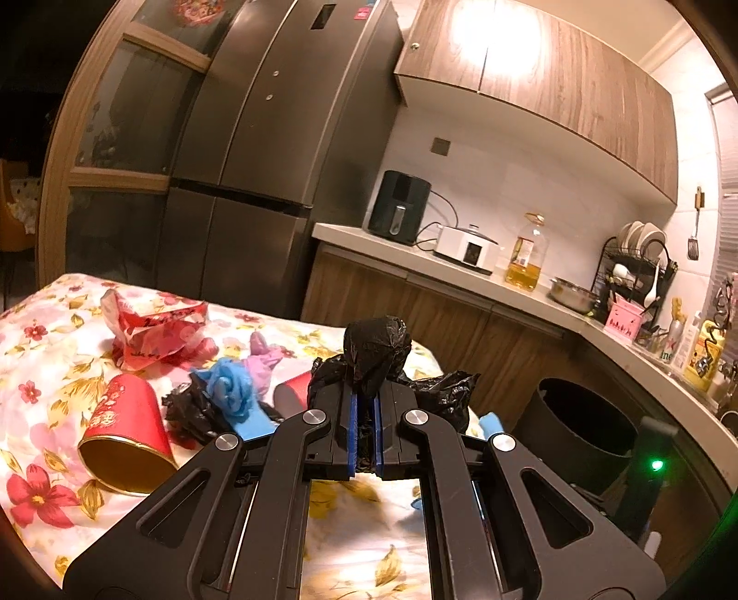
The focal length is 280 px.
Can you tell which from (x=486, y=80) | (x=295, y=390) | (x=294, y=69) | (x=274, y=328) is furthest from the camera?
(x=486, y=80)

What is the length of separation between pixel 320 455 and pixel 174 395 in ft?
0.632

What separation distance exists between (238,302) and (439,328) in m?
0.689

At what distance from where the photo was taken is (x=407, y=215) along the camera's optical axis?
1.144 metres

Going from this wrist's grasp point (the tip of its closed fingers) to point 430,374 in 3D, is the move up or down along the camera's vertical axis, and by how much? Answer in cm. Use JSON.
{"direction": "down", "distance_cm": 10.6}

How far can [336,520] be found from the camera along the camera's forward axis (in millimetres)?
165

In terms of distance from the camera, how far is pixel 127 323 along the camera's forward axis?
19.7 centimetres

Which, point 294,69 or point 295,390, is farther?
point 294,69

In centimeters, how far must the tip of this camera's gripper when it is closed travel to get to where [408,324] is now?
79.5

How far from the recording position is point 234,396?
0.163 metres

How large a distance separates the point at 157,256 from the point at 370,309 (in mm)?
990

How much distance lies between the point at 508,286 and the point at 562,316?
0.221m

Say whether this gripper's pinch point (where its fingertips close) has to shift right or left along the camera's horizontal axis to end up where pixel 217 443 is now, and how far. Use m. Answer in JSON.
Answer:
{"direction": "left", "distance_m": 0.040}

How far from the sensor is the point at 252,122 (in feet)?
2.541

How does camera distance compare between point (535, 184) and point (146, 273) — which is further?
point (535, 184)

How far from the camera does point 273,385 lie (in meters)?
0.305

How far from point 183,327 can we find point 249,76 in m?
0.993

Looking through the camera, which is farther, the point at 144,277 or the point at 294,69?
the point at 144,277

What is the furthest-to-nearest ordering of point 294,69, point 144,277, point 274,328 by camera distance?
1. point 144,277
2. point 294,69
3. point 274,328

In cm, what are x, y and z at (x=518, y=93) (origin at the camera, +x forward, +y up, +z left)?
(81.5, 83.3, -63.6)

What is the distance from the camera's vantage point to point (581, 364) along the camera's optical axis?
2.271 feet

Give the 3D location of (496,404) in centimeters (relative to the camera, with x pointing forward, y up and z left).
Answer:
(88.3, -39.8, -47.3)

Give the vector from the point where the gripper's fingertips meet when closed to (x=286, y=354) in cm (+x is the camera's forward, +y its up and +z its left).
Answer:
(25.1, -5.1, 11.2)

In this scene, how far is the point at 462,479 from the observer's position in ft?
0.169

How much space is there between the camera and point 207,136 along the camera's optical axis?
2.738 ft

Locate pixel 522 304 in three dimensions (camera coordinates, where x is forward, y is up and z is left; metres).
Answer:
(0.790, -0.035, -0.494)

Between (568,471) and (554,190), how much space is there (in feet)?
4.621
